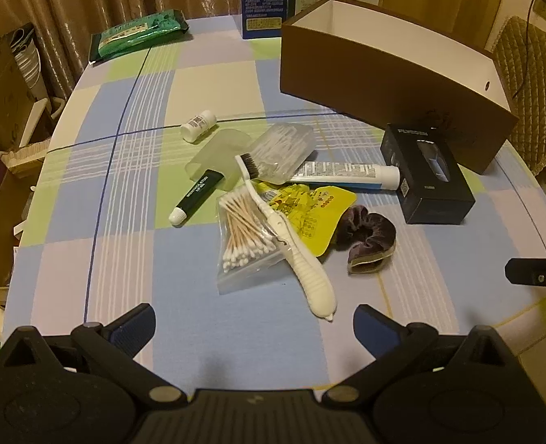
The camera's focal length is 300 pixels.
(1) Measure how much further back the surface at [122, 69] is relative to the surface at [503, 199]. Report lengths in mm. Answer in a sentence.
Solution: It's 130 millimeters deeper.
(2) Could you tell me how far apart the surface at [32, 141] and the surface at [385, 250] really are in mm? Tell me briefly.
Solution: About 1220 millimeters apart.
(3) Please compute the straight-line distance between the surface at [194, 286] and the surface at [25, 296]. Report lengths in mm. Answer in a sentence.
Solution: I get 202 millimeters.
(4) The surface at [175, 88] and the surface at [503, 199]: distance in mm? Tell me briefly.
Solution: Approximately 536 millimeters.
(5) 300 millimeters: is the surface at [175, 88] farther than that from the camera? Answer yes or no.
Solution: Yes.
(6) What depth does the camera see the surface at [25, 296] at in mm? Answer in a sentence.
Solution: It's 243 millimeters away.
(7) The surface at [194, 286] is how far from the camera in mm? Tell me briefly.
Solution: About 269 millimeters from the camera.
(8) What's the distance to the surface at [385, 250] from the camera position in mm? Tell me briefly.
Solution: Depth: 259 millimeters.
